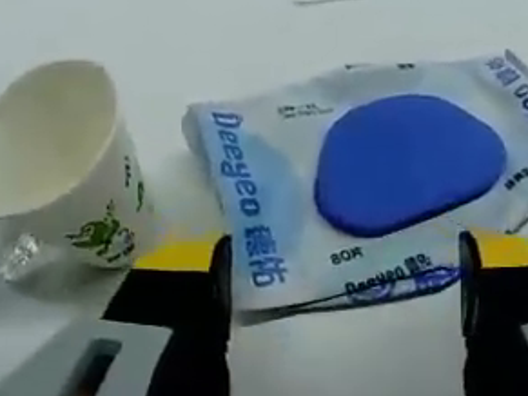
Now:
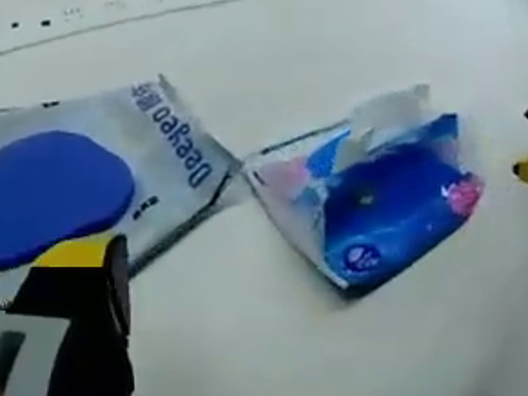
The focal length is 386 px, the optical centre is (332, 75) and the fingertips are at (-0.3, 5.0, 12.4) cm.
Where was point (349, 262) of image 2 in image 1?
out of view
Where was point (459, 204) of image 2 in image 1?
out of view
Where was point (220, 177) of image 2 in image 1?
out of view
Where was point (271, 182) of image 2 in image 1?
out of view
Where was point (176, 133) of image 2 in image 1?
out of view
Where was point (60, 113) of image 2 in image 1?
[419, 77]
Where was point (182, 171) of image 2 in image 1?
out of view
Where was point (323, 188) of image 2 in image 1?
out of view
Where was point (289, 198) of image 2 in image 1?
out of view
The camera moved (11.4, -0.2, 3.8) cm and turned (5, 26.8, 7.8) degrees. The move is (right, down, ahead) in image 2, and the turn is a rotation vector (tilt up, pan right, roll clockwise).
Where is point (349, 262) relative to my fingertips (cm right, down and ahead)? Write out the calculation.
Same point in image 1: out of view, so can't triangulate
Estimated depth ≈ 18.1 cm
Right of the camera ≈ 0.9 cm
Down from the camera ≈ 9.6 cm
Offset = (right, down, depth) - fingertips = (0.9, 9.6, 18.1) - (-0.3, 5.0, 12.4) = (1.2, 4.6, 5.7) cm
Between the fingers? no
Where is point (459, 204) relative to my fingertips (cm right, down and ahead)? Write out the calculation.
Same point in image 1: out of view, so can't triangulate
Estimated depth ≈ 23.3 cm
Right of the camera ≈ 8.3 cm
Down from the camera ≈ 8.4 cm
Offset = (right, down, depth) - fingertips = (8.3, 8.4, 23.3) - (-0.3, 5.0, 12.4) = (8.6, 3.4, 10.9) cm
Between the fingers? no
